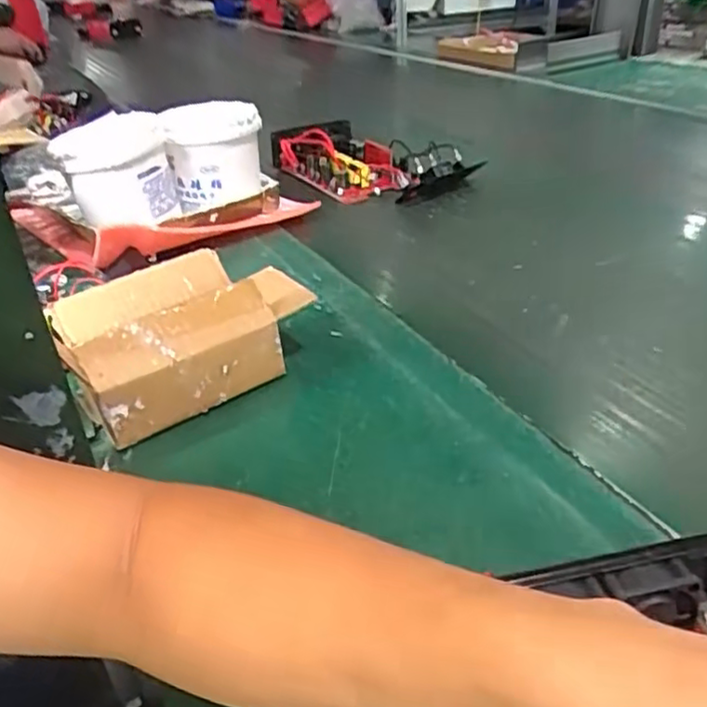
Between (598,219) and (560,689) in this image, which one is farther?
(598,219)

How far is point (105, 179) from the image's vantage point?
70.2 cm

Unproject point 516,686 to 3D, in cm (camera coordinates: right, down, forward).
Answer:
(5.0, 10.2, 20.6)

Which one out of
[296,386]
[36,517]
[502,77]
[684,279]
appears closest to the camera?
[36,517]

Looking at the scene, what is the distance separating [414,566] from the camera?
259mm

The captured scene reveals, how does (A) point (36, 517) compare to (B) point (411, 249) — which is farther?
(B) point (411, 249)

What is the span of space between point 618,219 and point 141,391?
0.799 meters

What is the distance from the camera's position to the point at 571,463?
444 mm

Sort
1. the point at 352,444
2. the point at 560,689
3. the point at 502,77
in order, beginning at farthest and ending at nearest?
the point at 502,77 → the point at 352,444 → the point at 560,689

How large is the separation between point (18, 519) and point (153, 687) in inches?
15.41

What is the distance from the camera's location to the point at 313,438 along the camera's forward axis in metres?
0.489

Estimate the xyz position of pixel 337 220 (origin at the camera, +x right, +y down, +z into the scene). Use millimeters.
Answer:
(-22, -180, 916)

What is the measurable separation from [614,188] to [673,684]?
0.952 m

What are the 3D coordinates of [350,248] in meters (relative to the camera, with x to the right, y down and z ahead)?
(-0.004, -0.139, 0.894)

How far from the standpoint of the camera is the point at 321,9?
7.765 ft

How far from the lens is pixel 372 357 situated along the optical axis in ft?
1.865

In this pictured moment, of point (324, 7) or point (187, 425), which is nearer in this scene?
point (187, 425)

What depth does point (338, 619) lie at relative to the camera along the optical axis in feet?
0.815

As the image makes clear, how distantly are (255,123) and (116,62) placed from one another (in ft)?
6.898

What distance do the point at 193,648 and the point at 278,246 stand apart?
549mm

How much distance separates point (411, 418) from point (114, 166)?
0.428 meters

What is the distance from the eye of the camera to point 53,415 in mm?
404

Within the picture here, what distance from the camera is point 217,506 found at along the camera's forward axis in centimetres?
30.9
